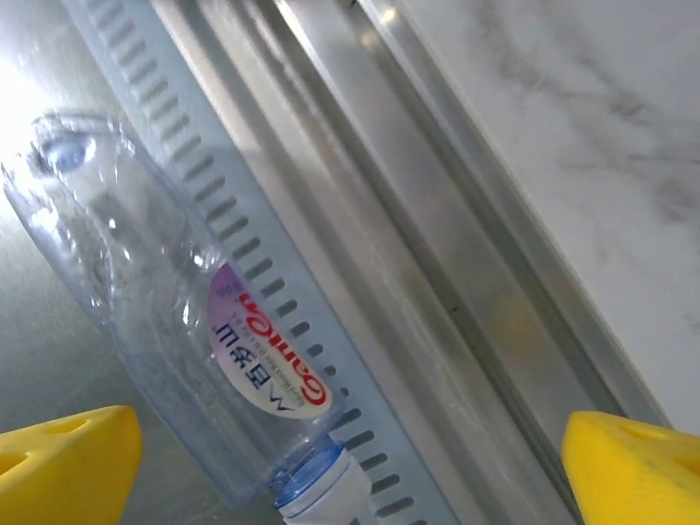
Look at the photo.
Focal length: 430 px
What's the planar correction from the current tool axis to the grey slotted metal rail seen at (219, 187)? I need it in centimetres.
6.2 to the left, then 2.2 up
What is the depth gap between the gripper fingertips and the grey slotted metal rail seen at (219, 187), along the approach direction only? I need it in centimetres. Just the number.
12.4
